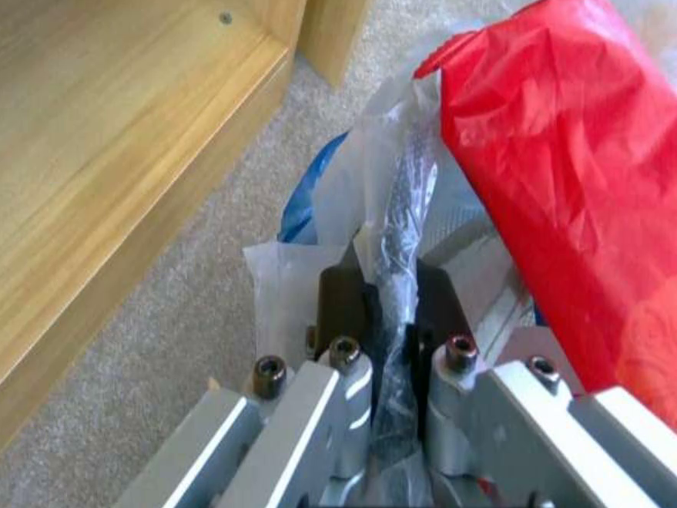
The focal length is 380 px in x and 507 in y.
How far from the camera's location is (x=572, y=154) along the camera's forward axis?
0.095 metres

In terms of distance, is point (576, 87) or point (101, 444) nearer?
point (576, 87)

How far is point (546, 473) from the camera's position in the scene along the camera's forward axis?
0.065 meters

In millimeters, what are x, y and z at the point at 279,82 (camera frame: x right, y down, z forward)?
(-77, -166, 488)

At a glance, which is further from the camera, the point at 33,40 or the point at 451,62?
the point at 33,40

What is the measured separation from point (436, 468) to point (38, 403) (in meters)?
0.389

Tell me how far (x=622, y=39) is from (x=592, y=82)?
1.1 cm

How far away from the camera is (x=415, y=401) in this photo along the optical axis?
0.103 meters

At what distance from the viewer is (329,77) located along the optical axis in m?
0.592

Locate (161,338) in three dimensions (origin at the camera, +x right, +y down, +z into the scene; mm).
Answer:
(-189, 67, 398)

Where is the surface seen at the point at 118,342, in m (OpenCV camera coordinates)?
(-0.226, 0.068, 0.383)

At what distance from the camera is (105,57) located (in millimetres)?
373

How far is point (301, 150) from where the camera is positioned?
544 millimetres

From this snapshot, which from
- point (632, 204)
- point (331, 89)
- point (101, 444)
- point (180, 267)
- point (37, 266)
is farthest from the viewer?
point (331, 89)

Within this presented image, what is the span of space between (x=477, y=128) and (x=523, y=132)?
0.038 ft

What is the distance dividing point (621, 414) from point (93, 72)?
1.452 ft

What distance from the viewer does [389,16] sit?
2.392 feet

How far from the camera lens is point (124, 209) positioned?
13.25 inches

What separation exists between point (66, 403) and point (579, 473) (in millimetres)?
426

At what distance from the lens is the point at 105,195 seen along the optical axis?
33.5 centimetres

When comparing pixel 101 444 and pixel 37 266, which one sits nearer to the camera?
pixel 37 266

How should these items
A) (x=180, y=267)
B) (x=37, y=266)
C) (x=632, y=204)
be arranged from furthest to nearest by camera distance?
(x=180, y=267) → (x=37, y=266) → (x=632, y=204)

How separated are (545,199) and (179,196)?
0.366m
